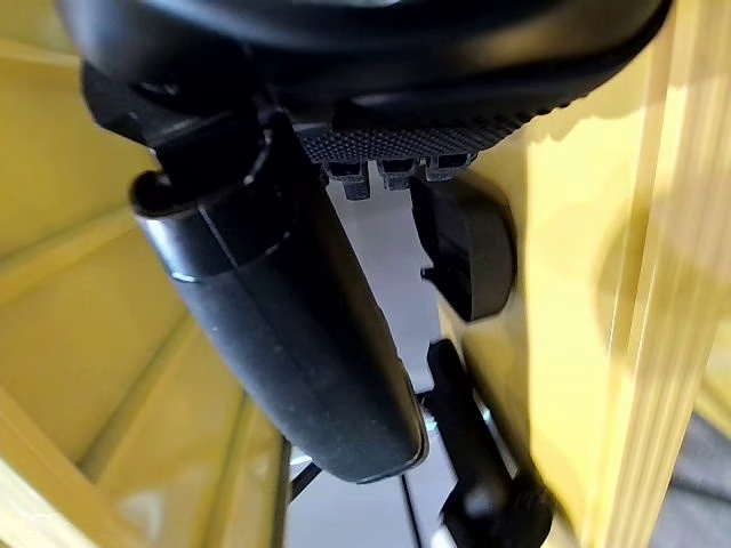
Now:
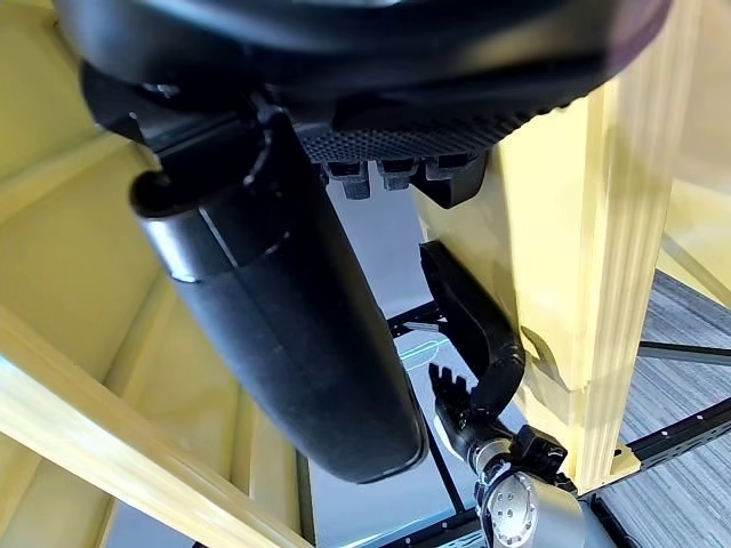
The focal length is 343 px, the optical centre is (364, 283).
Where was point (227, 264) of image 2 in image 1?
on the gripper
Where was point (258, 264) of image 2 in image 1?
on the gripper
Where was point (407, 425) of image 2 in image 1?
on the gripper
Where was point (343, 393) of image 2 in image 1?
on the gripper
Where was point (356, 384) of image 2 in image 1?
on the gripper
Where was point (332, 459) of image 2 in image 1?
on the gripper
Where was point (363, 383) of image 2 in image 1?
on the gripper
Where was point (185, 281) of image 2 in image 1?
on the gripper
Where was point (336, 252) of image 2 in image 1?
on the gripper
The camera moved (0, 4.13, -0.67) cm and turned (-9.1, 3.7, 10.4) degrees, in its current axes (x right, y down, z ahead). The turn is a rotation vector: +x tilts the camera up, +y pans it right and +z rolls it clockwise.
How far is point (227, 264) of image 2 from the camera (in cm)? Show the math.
In image 1: it moves with the camera, so can't triangulate
Estimated depth ≈ 5.2 cm
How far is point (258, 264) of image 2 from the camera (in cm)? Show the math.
In image 1: it moves with the camera, so can't triangulate
Estimated depth ≈ 5.3 cm
